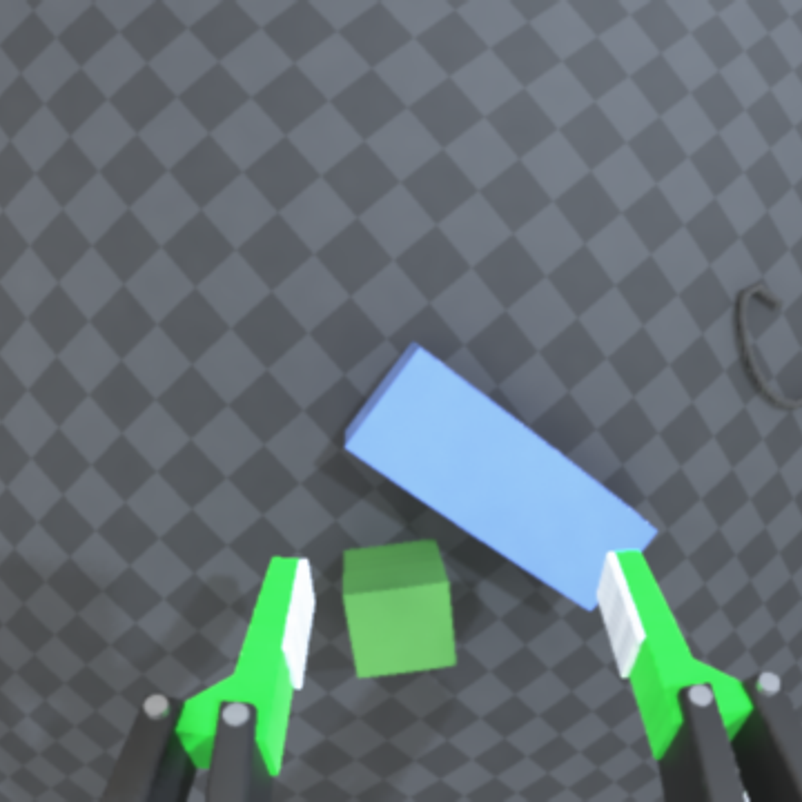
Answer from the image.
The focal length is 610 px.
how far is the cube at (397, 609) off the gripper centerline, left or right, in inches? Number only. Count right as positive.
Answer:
-0.6
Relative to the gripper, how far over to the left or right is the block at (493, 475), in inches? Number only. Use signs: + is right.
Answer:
0.4
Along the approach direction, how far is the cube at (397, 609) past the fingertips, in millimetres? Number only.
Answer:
11
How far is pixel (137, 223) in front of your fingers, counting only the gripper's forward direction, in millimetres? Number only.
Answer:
62
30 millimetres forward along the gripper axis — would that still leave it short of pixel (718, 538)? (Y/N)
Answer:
Y
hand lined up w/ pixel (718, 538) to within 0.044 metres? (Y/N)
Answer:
N
